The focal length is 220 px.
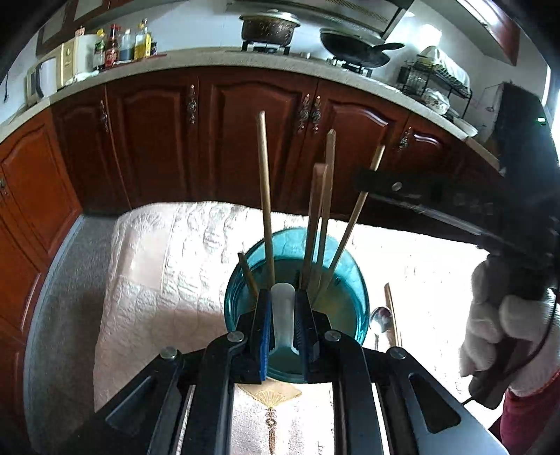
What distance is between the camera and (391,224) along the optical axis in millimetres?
1104

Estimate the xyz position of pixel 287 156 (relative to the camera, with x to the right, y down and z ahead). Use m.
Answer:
(0.029, -0.278, 0.815)

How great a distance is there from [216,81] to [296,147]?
39.2 centimetres

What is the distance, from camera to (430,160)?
0.814m

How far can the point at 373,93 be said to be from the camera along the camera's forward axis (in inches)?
24.29

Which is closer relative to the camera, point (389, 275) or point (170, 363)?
point (170, 363)

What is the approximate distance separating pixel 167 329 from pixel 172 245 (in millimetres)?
113

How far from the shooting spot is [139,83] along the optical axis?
0.515 metres

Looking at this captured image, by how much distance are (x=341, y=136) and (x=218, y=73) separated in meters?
0.505

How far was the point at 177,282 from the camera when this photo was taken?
0.247 m

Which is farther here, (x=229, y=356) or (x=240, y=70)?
(x=240, y=70)

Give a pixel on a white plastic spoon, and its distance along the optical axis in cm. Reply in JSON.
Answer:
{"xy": [283, 319], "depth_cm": 11.7}

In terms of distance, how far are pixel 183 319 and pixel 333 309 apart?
176 millimetres

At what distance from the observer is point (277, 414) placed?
17.2 cm

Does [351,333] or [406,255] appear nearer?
[351,333]

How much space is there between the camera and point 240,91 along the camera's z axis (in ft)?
2.012

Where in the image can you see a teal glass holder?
[353, 284]

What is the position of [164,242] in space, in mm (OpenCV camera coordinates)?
(-160, 19, 266)

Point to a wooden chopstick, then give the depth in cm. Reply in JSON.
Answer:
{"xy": [392, 312], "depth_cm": 28.5}

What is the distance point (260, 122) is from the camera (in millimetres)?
133
